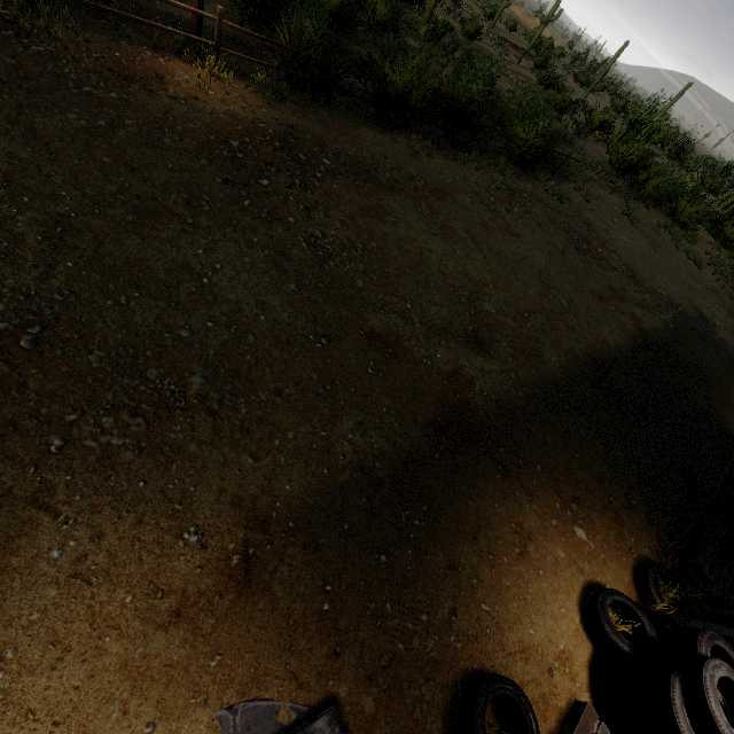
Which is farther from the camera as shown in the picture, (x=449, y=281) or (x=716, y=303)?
(x=716, y=303)

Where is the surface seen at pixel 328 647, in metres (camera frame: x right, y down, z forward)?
(-0.31, 2.29, 2.99)

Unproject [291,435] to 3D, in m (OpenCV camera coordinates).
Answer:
(-0.78, 0.71, 3.80)

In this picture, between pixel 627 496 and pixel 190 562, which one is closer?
pixel 190 562

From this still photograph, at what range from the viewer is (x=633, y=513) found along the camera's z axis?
5.39 meters

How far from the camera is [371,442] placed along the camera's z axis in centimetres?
412

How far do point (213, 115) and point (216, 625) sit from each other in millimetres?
7623

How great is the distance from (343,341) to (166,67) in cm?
672

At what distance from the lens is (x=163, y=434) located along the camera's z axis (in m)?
3.28

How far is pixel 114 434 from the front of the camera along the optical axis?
10.3ft

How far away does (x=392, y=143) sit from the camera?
9.52m

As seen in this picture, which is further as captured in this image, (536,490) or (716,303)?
(716,303)

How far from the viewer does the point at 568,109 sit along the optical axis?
1023 inches

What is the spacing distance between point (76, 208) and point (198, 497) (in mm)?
3643

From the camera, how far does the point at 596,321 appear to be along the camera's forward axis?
835 centimetres

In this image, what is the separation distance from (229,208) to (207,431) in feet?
11.2

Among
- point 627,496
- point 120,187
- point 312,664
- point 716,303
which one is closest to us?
point 312,664

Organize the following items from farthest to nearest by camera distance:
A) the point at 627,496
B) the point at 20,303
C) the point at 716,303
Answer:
1. the point at 716,303
2. the point at 627,496
3. the point at 20,303

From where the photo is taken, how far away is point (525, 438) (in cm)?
528

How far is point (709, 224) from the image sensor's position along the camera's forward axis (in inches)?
944

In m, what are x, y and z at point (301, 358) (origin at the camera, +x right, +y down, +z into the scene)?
(-0.78, -0.10, 4.35)

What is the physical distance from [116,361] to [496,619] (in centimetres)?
446

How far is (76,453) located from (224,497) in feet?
3.96
